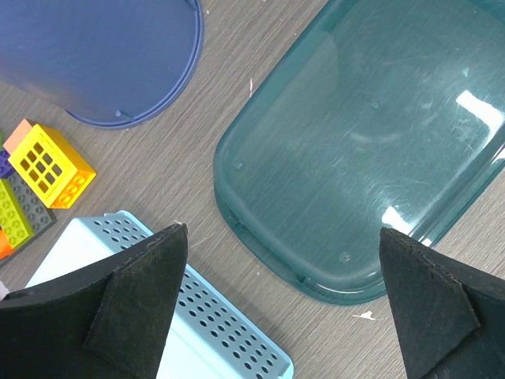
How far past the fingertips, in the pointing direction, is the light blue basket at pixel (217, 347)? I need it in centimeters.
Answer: about 1.1 centimetres
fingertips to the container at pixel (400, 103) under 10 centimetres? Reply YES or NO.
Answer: NO
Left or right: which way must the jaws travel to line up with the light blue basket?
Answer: left
